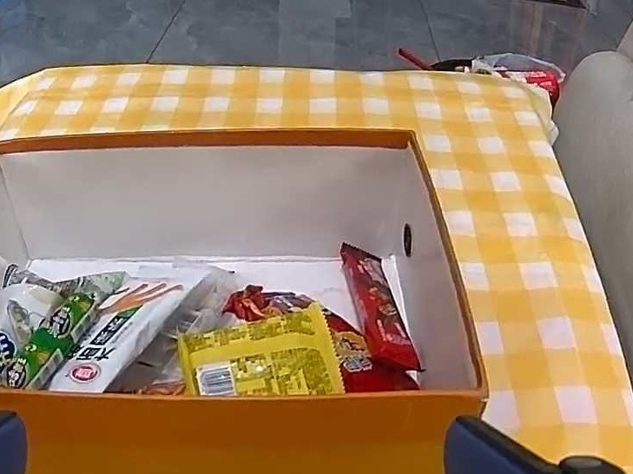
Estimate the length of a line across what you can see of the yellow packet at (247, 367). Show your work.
Actual size ≈ 8.2 cm
Edges: (185, 383), (333, 347)
Apparent size = √((333 − 185)² + (383 − 347)²) = 152 px
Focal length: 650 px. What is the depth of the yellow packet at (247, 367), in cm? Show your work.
Depth = focal length × actual size / apparent size = 650 × 8.2 / 152 = 35.1 cm
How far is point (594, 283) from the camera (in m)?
0.459
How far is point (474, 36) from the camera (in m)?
1.816
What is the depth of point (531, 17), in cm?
194.9
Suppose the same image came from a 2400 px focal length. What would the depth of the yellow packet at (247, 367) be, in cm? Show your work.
Depth = focal length × actual size / apparent size = 2400 × 8.2 / 152 = 129.5 cm
